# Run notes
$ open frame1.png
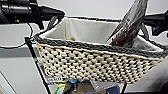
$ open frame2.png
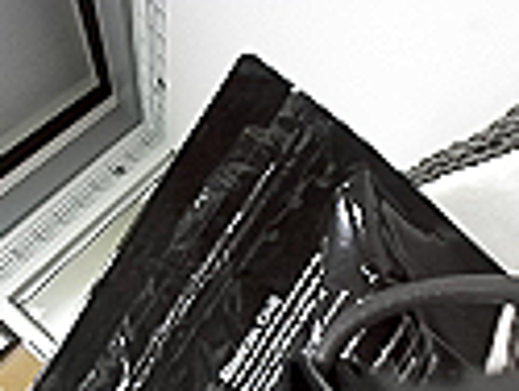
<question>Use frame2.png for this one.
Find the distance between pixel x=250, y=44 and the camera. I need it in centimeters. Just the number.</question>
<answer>85.1</answer>
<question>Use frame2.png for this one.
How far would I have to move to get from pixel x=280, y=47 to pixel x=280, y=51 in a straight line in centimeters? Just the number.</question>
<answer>1.0</answer>
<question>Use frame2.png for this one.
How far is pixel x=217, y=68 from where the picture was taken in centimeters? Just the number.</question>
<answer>100.2</answer>
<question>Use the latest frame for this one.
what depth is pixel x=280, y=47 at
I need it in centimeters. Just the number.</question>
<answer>80.2</answer>
